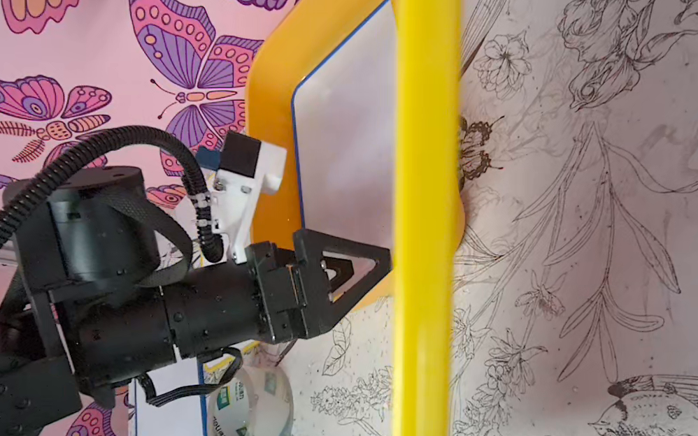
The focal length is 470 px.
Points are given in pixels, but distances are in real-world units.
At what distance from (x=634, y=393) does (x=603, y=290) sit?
0.067 m

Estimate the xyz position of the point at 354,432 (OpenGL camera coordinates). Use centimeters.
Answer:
(0.7, -19.9, -45.8)

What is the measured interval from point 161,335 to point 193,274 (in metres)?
0.044

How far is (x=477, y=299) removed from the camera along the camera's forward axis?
388mm

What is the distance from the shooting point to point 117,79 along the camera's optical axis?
70.8 centimetres

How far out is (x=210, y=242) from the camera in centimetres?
35.5

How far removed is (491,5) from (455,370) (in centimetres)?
32.4

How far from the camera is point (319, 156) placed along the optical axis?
60.7cm

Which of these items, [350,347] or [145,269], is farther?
[350,347]

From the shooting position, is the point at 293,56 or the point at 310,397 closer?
the point at 310,397

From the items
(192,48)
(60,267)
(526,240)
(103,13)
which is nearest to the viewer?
(60,267)

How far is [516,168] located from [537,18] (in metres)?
0.129

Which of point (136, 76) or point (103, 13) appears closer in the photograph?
point (103, 13)

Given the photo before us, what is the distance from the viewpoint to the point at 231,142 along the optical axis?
1.179 feet

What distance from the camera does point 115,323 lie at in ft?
1.002

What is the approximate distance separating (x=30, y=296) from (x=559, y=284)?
0.337 m

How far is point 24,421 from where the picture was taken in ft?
0.882

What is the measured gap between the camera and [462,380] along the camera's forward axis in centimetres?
38.0

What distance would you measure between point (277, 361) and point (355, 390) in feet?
0.464

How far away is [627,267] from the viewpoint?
0.303 metres

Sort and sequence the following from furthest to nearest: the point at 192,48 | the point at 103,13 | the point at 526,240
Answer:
the point at 192,48
the point at 103,13
the point at 526,240

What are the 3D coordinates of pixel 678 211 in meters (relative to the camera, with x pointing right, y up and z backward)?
(0.218, 0.004, -0.287)

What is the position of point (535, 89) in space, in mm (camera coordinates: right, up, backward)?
(161, 103, -394)
